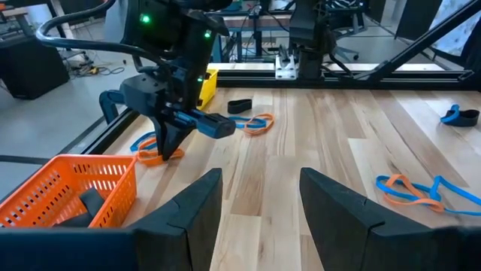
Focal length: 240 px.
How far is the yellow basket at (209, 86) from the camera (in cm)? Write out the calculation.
Actual size: about 9.0 cm
Opposite edges: (204, 107), (214, 69)
Apparent size = sqrt((214 - 204)^2 + (107 - 69)^2) = 39 px
Distance from the camera = focal length * actual size / apparent size = 240 * 9.0 / 39 = 55.4 cm
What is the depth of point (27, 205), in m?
0.269
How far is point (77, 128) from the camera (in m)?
2.171
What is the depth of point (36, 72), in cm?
273.6
